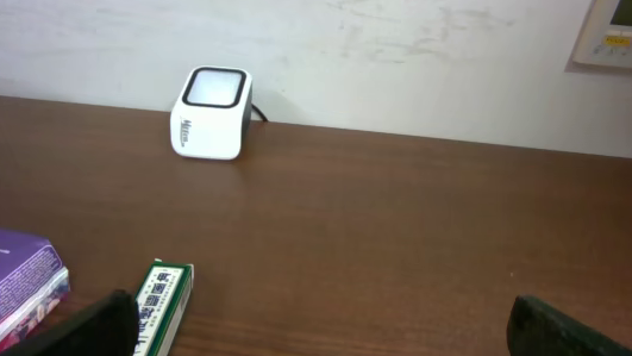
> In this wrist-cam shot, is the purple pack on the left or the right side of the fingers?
left
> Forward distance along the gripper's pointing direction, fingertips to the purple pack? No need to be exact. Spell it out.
one hundred twenty-two millimetres
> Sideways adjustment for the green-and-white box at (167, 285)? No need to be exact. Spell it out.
left one hundred thirteen millimetres
